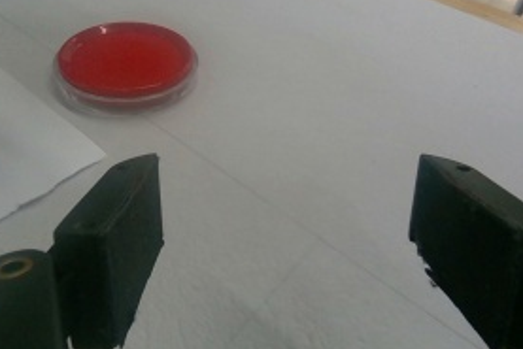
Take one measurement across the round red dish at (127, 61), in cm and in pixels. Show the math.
Real size ≈ 7.4 cm
Opposite edges: (57, 65), (195, 65)
Size in the image = 195 − 57 = 138 px
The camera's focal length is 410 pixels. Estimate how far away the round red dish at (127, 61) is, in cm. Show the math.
Distance = focal length × real size ÷ size in the image = 410 × 7.4 ÷ 138 = 22.0 cm
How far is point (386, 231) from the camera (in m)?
0.182
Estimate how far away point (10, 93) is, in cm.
22.2
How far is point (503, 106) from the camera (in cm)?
26.3
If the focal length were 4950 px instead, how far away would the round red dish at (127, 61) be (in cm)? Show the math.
Distance = focal length × real size ÷ size in the image = 4950 × 7.4 ÷ 138 = 265.4 cm
